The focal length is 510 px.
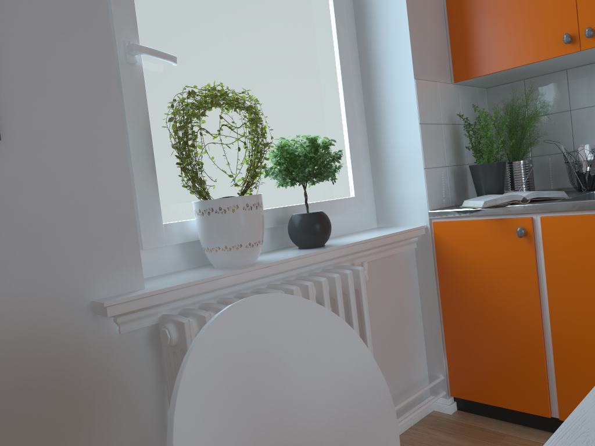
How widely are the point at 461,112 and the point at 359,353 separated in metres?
1.86

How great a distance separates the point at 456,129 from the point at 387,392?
70.2 inches

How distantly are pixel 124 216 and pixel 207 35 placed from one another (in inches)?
29.7

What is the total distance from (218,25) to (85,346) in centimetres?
113

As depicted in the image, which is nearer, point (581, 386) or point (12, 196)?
point (12, 196)

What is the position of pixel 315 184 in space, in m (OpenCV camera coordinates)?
(0.12, -0.12, 1.87)

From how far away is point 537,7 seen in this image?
2049 mm

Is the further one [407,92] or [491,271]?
[407,92]

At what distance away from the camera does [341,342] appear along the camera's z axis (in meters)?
0.80

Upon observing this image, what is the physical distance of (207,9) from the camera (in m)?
1.73

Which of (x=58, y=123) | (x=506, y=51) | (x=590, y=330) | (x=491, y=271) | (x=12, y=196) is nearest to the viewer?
(x=12, y=196)

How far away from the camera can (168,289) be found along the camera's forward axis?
1305mm

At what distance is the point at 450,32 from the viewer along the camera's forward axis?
7.61 feet

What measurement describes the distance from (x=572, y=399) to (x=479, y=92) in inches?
56.8

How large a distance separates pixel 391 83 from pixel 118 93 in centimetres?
129

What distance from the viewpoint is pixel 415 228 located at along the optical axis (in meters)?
2.11

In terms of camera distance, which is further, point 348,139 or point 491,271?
point 348,139

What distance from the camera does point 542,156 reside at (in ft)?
8.00

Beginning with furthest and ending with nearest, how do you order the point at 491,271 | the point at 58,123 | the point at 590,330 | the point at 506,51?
1. the point at 506,51
2. the point at 491,271
3. the point at 590,330
4. the point at 58,123

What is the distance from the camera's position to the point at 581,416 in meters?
0.47

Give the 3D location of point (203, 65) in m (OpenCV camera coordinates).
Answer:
(-0.26, -0.50, 1.70)

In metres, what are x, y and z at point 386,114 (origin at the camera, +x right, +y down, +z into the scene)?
(0.46, -0.45, 2.24)

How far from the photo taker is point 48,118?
3.89 feet
